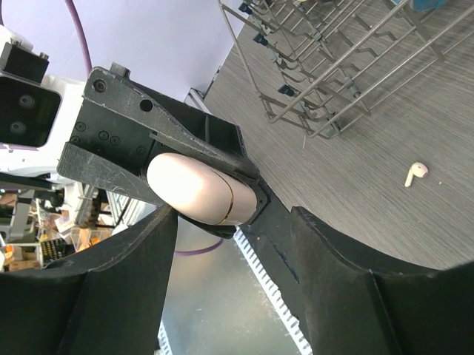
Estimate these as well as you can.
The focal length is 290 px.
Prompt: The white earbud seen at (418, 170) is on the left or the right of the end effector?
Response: right

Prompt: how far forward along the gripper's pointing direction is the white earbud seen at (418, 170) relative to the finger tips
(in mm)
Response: 136

